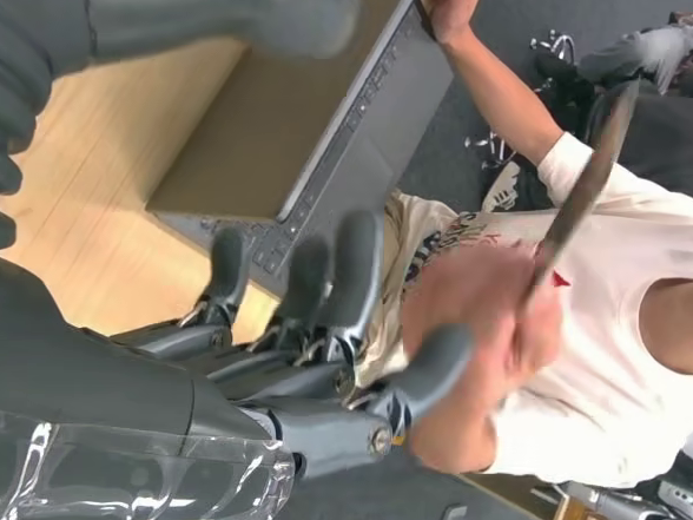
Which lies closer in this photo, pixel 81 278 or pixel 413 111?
pixel 81 278

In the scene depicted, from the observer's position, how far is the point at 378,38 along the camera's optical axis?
20.1 cm

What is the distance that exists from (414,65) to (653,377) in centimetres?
44.3

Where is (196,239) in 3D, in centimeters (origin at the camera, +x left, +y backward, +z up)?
(12.6, -43.0, 1.7)

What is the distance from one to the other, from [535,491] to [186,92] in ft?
7.607

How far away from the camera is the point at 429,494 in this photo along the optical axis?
290.2 cm

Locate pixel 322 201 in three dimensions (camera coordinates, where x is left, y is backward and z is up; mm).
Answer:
(25, -532, 61)

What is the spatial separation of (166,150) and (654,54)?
196.0 centimetres

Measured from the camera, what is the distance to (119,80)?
0.363 metres

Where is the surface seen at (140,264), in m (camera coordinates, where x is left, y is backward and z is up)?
(0.166, -0.412, -0.004)

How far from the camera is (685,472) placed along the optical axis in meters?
1.449

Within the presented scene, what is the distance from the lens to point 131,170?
38.7 centimetres

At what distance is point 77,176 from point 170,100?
0.294 ft

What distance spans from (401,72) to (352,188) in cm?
13.7

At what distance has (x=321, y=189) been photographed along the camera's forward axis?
0.524 metres

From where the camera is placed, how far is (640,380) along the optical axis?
0.565m

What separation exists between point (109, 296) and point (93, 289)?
1.4cm

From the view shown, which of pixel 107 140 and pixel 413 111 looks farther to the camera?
pixel 413 111

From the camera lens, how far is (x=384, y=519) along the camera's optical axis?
8.498 feet

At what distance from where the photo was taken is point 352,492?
2.333m
